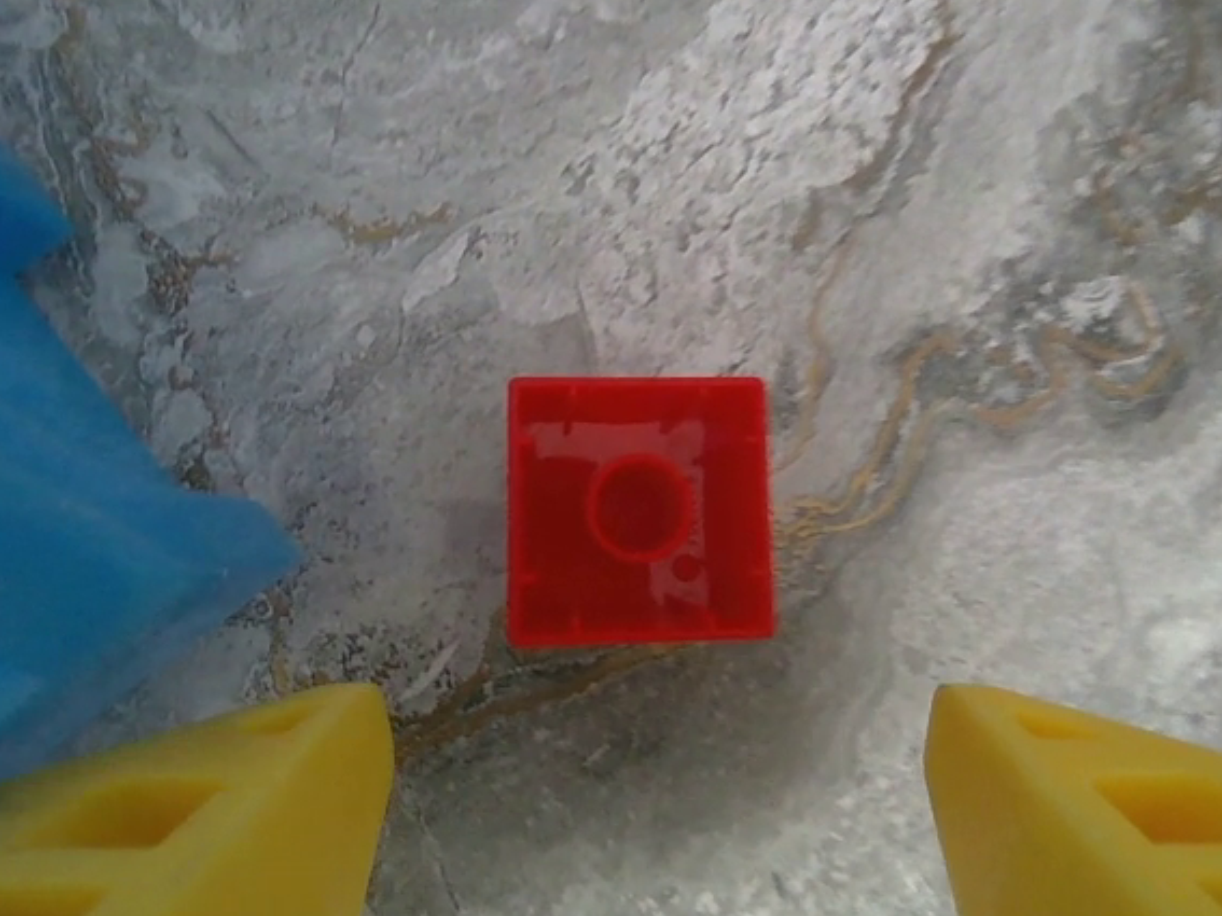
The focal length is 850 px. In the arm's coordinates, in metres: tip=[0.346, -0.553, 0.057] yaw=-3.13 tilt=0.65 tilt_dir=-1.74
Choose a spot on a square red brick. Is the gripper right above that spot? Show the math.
Square red brick: at (636, 509)
Where the gripper would land: (631, 696)
Error right in the picture ≈ -0.002 m
Error up in the picture ≈ 0.025 m
Picture right, in the arm's axes = (cos(yaw), sin(yaw)) = (cos(-3.13), sin(-3.13)) = (-1.000, -0.012)
Picture up, in the arm's axes = (-sin(yaw), cos(yaw)) = (0.012, -1.000)
Move = error right × picture right + error up × picture up = -0.002 × (-1.000, -0.012) + 0.025 × (0.012, -1.000) = (0.002, -0.025) m
Target = tip + move = (0.346, -0.553) + (0.002, -0.025) = (0.348, -0.578) m
Length of the move = √(0.002² + (-0.025)²) = 0.025 m
Lined up (within 0.02 m)? 0.025 ≥ 0.02, so no
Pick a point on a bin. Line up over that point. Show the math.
Bin: at (52, 522)
Where the gripper would land: (631, 696)
Error right in the picture ≈ -0.048 m
Error up in the picture ≈ 0.020 m
Picture right, in the arm's axes = (cos(yaw), sin(yaw)) = (cos(-3.13), sin(-3.13)) = (-1.000, -0.012)
Picture up, in the arm's axes = (-sin(yaw), cos(yaw)) = (0.012, -1.000)
Move = error right × picture right + error up × picture up = -0.048 × (-1.000, -0.012) + 0.020 × (0.012, -1.000) = (0.048, -0.019) m
Target = tip + move = (0.346, -0.553) + (0.048, -0.019) = (0.394, -0.572) m
Length of the move = √(0.048² + (-0.019)²) = 0.052 m
Lined up before the move (within 0.02 m)? 0.052 ≥ 0.02, so no
